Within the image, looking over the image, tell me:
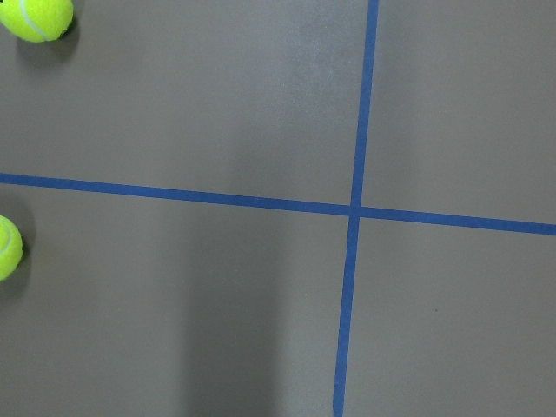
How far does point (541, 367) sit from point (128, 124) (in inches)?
17.84

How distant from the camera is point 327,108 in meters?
0.39

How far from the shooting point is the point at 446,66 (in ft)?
1.27

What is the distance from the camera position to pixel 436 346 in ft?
1.20

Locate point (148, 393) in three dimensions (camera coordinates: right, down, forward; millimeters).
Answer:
(-124, 177, 380)

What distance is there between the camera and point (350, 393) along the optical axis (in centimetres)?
36.9

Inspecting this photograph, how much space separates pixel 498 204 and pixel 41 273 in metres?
0.45

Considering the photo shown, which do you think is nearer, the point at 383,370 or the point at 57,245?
the point at 383,370

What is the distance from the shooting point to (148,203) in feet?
1.30

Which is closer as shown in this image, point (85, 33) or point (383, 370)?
point (383, 370)

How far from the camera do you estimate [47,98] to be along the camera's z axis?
0.41 m

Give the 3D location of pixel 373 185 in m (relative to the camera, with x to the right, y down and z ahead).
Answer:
(0.091, -0.021, 0.383)

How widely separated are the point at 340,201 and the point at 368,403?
188 mm

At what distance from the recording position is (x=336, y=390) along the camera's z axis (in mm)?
370

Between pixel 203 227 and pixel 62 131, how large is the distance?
0.18 metres

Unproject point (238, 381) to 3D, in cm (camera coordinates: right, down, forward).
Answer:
(-3.7, 16.4, 37.6)

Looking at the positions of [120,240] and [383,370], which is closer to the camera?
[383,370]

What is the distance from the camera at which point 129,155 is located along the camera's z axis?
1.316 ft

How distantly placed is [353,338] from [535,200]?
213 mm

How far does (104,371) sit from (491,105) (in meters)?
0.45

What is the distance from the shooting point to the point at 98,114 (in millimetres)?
407
